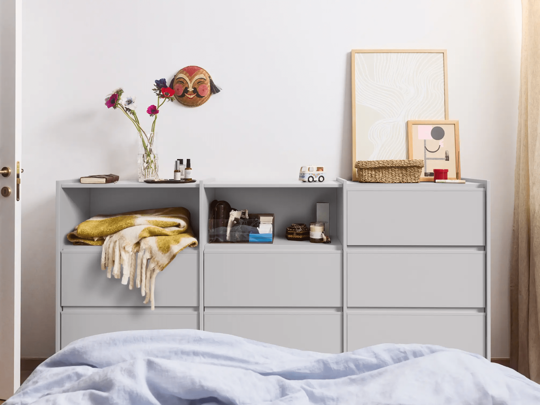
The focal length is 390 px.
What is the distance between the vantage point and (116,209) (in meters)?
2.25

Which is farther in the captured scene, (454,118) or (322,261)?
(454,118)

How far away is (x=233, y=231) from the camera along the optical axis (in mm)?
1987

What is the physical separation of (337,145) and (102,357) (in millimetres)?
1678

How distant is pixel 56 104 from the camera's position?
225cm

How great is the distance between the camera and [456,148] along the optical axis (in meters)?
2.18

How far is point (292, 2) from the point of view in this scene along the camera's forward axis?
7.28 ft

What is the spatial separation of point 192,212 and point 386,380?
1620 mm

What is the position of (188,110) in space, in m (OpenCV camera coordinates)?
(-0.46, -0.52, 2.25)

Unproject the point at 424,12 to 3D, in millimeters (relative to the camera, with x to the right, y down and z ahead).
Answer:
(877, -1080, 2225)

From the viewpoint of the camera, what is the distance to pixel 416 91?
87.2 inches

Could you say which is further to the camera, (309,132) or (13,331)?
(309,132)

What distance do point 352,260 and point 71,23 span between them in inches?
79.9

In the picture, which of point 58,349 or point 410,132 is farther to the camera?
point 410,132

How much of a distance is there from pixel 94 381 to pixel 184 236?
1.10 meters

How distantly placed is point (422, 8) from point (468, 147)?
833mm

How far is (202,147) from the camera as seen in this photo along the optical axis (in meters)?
2.25

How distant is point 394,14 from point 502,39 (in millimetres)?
629

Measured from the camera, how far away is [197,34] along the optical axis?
2.23 m

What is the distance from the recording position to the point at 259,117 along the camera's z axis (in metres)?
2.24

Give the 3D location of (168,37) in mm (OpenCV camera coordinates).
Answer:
(-579, -940, 2229)
